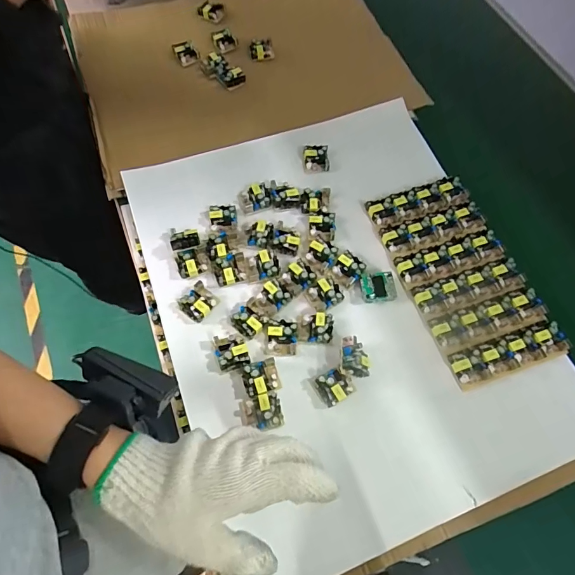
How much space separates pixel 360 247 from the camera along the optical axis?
0.494m

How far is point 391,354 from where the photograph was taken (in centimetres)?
45.6

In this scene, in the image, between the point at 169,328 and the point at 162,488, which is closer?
the point at 162,488

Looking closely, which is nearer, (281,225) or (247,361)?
(247,361)

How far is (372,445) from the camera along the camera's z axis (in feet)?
1.375

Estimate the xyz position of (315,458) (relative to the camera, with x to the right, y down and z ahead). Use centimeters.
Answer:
(2.1, 13.0, 30.4)

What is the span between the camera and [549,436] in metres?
0.421

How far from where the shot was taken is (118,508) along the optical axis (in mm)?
259

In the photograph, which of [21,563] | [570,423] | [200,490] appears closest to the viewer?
[21,563]

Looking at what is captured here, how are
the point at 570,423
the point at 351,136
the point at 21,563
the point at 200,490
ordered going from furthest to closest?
the point at 351,136, the point at 570,423, the point at 200,490, the point at 21,563

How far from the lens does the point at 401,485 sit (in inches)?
15.85

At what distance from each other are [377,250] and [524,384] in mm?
221

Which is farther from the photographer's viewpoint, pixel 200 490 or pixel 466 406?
pixel 466 406

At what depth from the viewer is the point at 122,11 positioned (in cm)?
70.5

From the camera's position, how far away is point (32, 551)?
0.219 meters

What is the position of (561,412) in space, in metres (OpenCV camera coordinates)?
(0.297, 0.135, 0.432)

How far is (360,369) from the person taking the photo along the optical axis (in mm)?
424

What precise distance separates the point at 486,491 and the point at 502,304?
0.202 m

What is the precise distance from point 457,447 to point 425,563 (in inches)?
4.56

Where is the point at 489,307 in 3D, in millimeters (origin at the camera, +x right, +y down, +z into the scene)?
(233, 23, 463)

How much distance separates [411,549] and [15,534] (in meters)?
0.336

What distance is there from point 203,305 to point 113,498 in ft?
0.733

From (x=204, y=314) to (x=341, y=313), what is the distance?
15.8 cm
